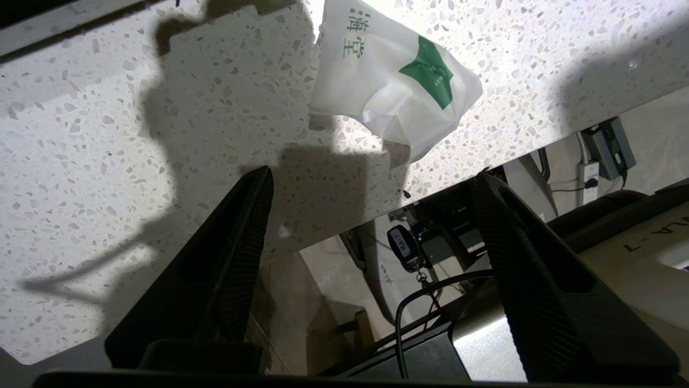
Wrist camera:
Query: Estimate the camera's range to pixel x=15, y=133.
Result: About 16.3 cm.
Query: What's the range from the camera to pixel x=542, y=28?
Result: About 18.7 cm.
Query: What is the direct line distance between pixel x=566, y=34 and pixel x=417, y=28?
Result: About 8.6 cm.
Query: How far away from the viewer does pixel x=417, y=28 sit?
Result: About 17.8 cm.
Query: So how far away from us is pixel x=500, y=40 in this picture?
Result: About 18.6 cm.
